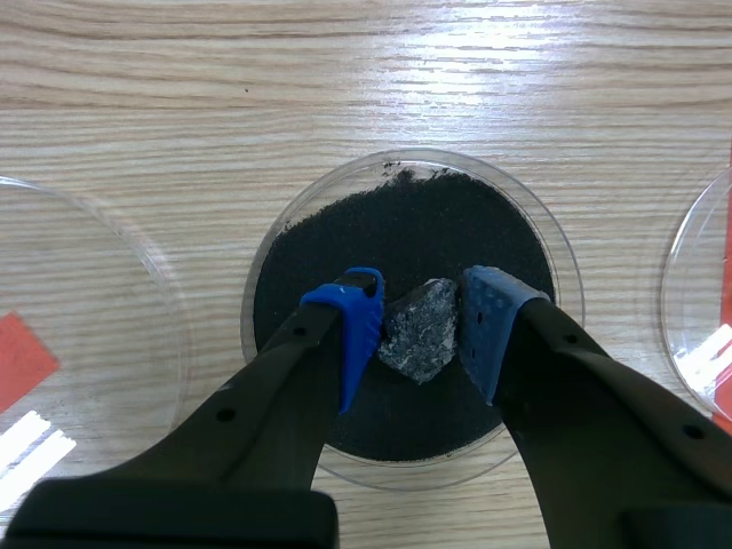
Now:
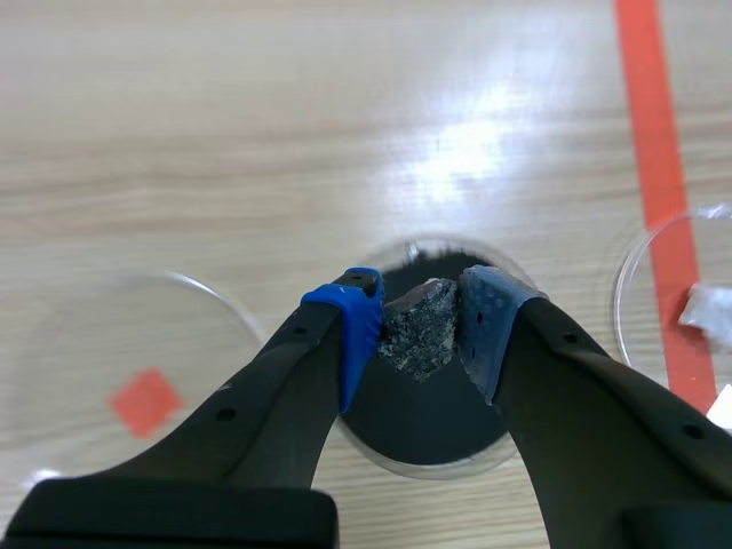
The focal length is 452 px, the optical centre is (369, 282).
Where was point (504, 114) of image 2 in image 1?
out of view
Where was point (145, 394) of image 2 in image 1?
[6, 351]
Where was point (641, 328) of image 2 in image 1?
[697, 298]
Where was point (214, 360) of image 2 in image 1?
[104, 311]
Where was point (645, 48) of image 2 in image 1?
out of view
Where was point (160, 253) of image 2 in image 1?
[16, 149]
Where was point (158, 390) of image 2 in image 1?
[24, 348]
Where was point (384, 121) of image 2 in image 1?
out of view
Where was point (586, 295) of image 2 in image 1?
[630, 248]
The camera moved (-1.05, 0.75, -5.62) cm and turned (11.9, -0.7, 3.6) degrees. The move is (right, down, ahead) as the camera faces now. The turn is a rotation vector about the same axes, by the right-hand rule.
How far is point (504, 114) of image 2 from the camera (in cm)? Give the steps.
In image 1: out of view, so can't triangulate
Depth by eye ~ 20.2 cm
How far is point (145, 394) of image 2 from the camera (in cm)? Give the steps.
In image 1: (6, 351)
Lens distortion: small
Without the rotation = (6, 351) rotated by (-11.9, 0.7, -3.6) degrees = (2, 475)
Disparity in x = 2 - 145 = -143 px
Pixels from centre = 2 - 369 = -367 px
Depth = (focal length * move right - pixels from centre * move ahead) / disparity = (452 * (-1.05) - (-367) * (-5.62)) / (-143) = (-474.6 - 2062.54) / (-143) = -2537.14 / (-143) = 17.7 cm
